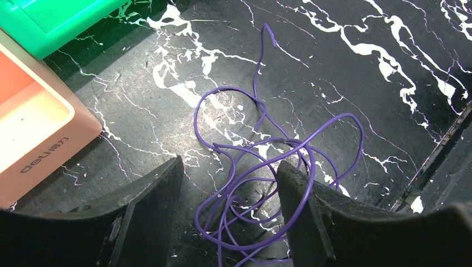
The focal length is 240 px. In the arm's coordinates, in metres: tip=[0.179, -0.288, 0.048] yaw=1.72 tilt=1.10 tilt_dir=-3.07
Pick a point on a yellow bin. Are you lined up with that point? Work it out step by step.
Yellow bin: at (44, 99)
Where the gripper would land, going straight down: (222, 168)
Error right in the image: about -0.129 m
Error up in the image: about 0.048 m
Image right, in the arm's axes = (cos(yaw), sin(yaw)) = (cos(1.72), sin(1.72)) = (-0.149, 0.989)
Image up, in the arm's axes = (-sin(yaw), cos(yaw)) = (-0.989, -0.149)
Move = error right * image right + error up * image up = -0.129 * (-0.149, 0.989) + 0.048 * (-0.989, -0.149) = (-0.028, -0.135) m
New position = tip + move = (0.179, -0.288) + (-0.028, -0.135) = (0.151, -0.423) m
Length of the move = sqrt((-0.028)^2 + (-0.135)^2) = 0.138 m
Lined up (within 0.02 m)? 0.138 >= 0.02, so no
